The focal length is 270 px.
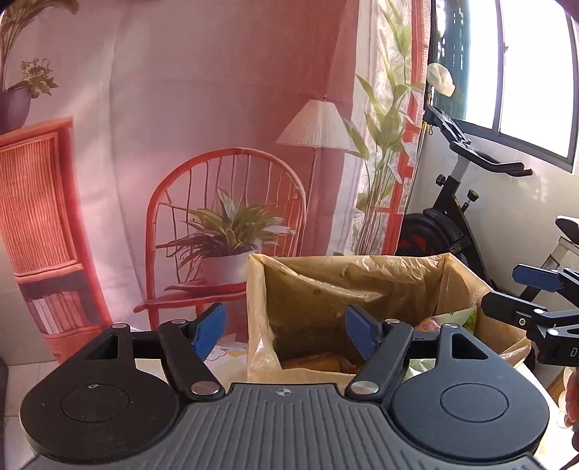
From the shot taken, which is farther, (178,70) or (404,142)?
(404,142)

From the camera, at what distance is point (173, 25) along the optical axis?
1.125ft

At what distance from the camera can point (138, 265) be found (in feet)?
1.732

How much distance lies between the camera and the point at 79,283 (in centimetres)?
44.4

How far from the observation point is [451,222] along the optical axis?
1.042 metres

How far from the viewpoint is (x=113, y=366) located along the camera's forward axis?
62 millimetres

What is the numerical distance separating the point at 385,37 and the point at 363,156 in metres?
0.399

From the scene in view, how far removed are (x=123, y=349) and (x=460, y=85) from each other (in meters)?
1.834

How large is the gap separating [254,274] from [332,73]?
55.3 centimetres

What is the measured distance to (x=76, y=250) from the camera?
419mm

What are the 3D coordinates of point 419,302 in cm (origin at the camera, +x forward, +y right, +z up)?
(37.3, 20.8, -8.8)

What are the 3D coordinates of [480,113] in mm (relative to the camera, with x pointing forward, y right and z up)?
(1095, 1119, 750)

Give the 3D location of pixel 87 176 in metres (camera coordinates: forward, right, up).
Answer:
(0.385, -0.356, 0.124)

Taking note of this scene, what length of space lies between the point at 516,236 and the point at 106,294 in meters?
1.575

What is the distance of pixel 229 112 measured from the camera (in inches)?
19.25

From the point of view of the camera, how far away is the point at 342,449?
0.041 meters

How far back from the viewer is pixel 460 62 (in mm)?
1091

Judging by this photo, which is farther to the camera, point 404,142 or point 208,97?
point 404,142

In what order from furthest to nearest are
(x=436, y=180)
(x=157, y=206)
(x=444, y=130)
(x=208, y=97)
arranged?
1. (x=436, y=180)
2. (x=444, y=130)
3. (x=157, y=206)
4. (x=208, y=97)

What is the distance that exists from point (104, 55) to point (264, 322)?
0.501 meters

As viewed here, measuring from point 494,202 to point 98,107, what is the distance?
154.8 cm

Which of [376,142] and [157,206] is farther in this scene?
[376,142]

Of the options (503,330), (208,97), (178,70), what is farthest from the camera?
(208,97)
